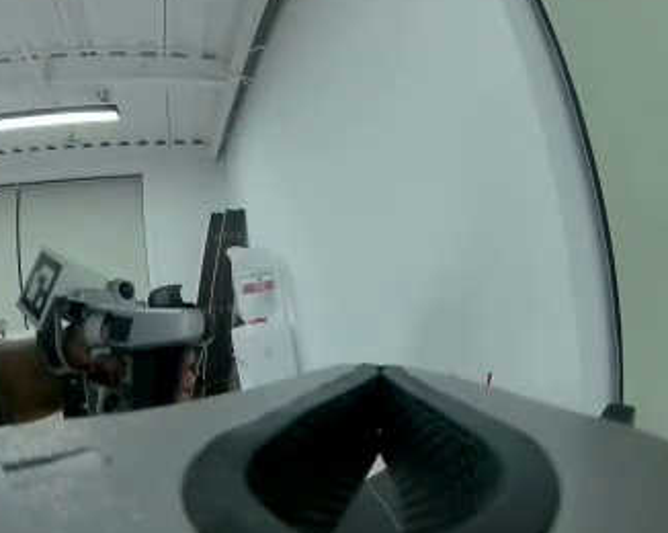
Guess how far pixel (148, 191) is from the lens. Measure in feet. Answer: 11.3
Which one's nearer, pixel (228, 216) or pixel (179, 214)? Answer: pixel (228, 216)
If I'm looking through this camera, how far away is pixel (228, 160) (feet)? Answer: 10.9
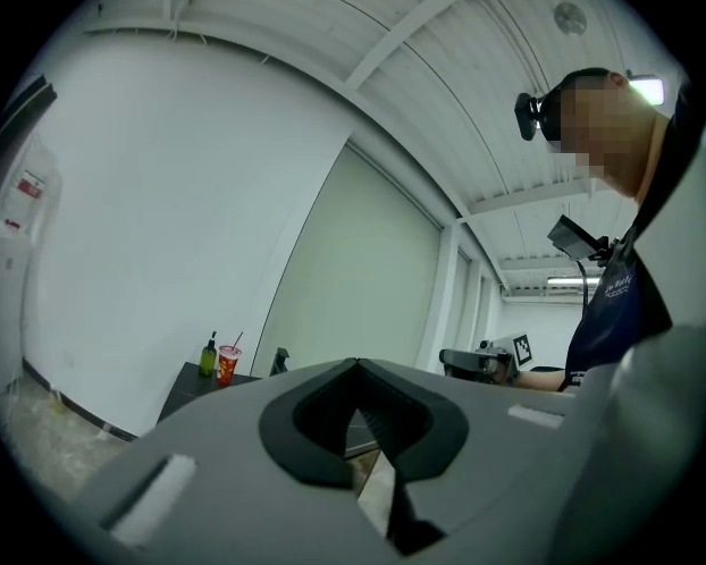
Guess how far pixel (279, 229) is from the lens. Measure in feet. Answer: 2.8
Which one's nearer, pixel (320, 194) or pixel (206, 260)? Answer: pixel (206, 260)
If I'm looking through this camera, how far away is pixel (457, 287) (feet)? Answer: 7.6
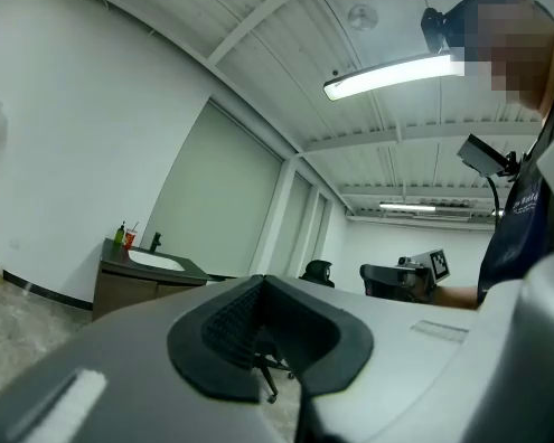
Guess how far pixel (292, 188) is from the lens. Measure in feet. Answer: 10.1
Which one's nearer, pixel (374, 231) or pixel (308, 214)? Answer: pixel (308, 214)
If I'm looking through this camera, how far away is pixel (356, 114) (feet)? Answer: 5.7
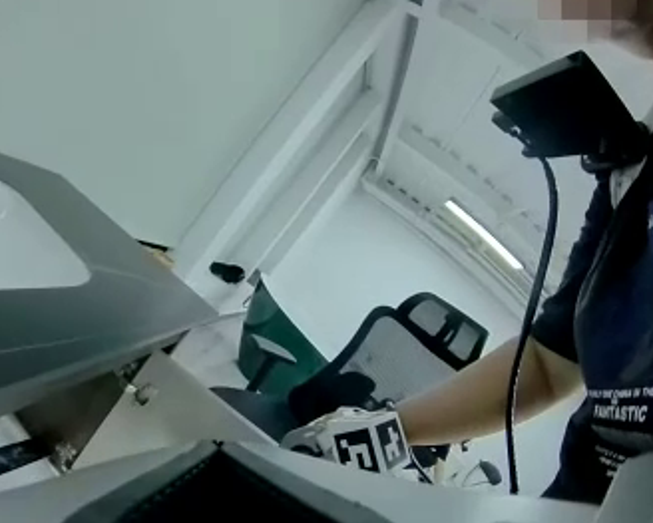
Guess how far pixel (446, 251) is from the lens. Measure in feet. Answer: 15.1
Which one's nearer, pixel (245, 92) or pixel (301, 301)? Answer: pixel (245, 92)
If I'm looking through this camera, how far away is pixel (267, 80) (feet)? Answer: 4.4
